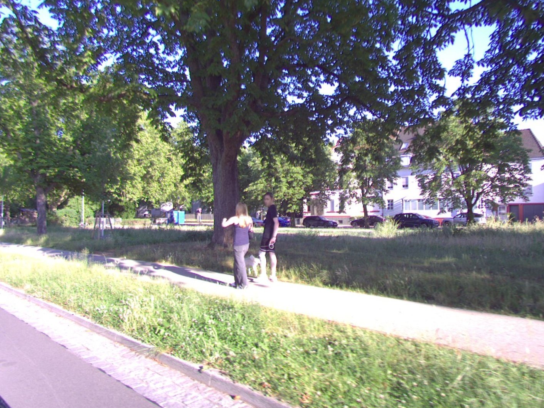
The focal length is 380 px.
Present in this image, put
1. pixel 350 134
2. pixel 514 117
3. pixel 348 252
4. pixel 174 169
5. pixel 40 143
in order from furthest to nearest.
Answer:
pixel 174 169 > pixel 40 143 > pixel 350 134 > pixel 348 252 > pixel 514 117

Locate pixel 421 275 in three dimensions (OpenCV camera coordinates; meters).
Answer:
(2.89, 1.33, 7.22)

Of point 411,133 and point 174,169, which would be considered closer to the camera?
point 411,133

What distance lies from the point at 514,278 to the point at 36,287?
30.5 ft

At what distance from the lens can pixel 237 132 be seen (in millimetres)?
10846

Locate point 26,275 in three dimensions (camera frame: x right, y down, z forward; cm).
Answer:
(-624, 177, 1023)

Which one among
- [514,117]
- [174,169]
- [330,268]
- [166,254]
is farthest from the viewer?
[174,169]

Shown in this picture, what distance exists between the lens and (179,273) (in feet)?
32.9

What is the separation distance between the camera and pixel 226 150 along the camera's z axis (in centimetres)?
1210

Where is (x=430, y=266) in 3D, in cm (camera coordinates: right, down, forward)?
(341, 130, 805)

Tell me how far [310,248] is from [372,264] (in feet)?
15.8

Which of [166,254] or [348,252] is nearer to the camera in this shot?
[348,252]

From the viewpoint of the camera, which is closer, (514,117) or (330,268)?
(330,268)

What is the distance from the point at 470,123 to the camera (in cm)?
889

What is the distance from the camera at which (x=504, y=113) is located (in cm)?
954

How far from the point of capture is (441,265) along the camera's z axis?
8.43 metres

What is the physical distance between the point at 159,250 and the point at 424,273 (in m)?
10.7

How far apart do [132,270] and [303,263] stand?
4.83 meters

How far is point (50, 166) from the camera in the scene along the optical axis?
2618cm

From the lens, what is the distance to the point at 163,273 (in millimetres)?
10169

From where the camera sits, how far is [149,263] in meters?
12.4

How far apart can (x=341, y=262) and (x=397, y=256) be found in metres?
2.15

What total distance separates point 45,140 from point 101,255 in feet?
49.3
